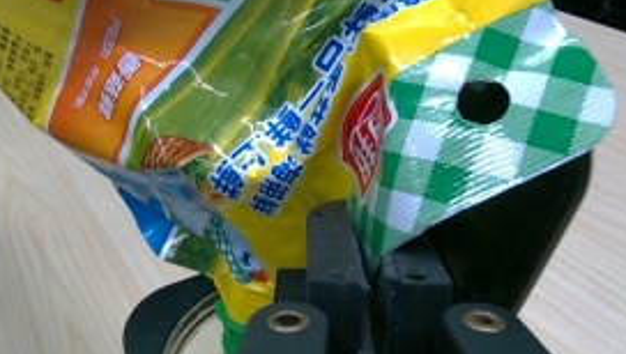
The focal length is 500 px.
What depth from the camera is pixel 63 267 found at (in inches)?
11.07

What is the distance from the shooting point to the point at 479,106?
0.273ft

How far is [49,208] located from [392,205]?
299 millimetres

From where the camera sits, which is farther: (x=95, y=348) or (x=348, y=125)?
(x=95, y=348)

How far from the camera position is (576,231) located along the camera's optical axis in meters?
0.284

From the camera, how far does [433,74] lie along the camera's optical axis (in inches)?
3.32

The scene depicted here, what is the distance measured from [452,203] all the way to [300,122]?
4.4cm

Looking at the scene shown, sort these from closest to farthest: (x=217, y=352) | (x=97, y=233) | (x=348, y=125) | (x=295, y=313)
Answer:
(x=295, y=313), (x=348, y=125), (x=217, y=352), (x=97, y=233)

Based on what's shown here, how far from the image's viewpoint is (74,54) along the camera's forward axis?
0.451ft

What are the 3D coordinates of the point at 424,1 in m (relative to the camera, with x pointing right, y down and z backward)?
(0.020, -0.031, -0.091)

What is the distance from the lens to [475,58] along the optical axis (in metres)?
0.083

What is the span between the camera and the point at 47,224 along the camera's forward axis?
31.0cm

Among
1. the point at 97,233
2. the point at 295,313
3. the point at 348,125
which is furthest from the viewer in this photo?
the point at 97,233

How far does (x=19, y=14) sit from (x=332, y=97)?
0.091 metres

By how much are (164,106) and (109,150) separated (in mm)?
23

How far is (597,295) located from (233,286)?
195mm

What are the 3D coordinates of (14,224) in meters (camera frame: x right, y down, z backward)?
(-0.187, 0.030, -0.312)

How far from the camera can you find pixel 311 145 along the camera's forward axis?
11.2 cm

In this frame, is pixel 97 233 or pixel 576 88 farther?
pixel 97 233

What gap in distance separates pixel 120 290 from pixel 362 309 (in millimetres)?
225

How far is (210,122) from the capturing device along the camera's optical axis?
13.2 cm

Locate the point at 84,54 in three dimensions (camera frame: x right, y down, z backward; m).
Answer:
(-0.062, -0.033, -0.138)

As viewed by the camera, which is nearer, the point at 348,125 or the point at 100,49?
the point at 348,125
